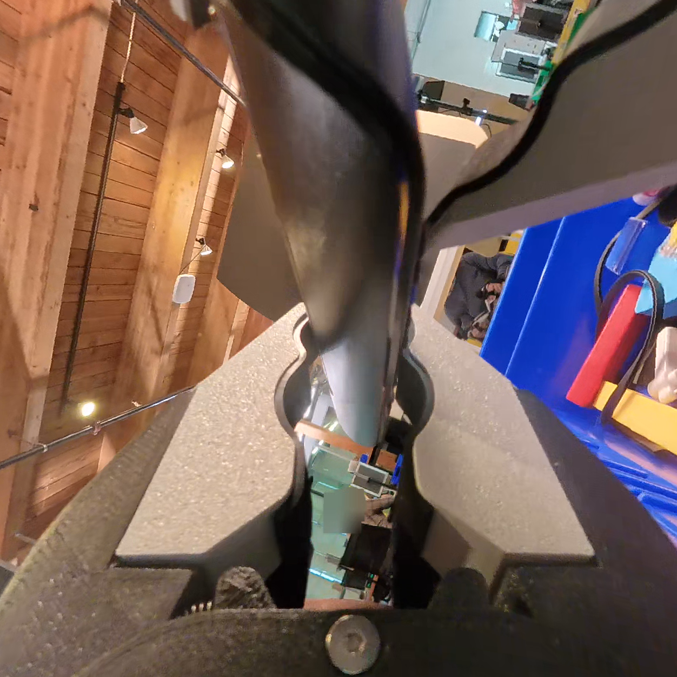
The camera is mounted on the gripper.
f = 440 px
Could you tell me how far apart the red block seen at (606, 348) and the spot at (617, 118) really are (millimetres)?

Around 290 millimetres.

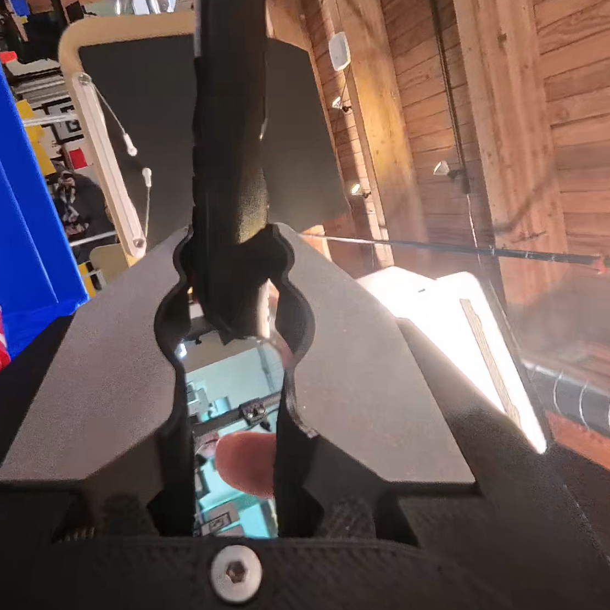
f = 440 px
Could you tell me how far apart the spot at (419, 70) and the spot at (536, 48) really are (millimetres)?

Around 986 millimetres.

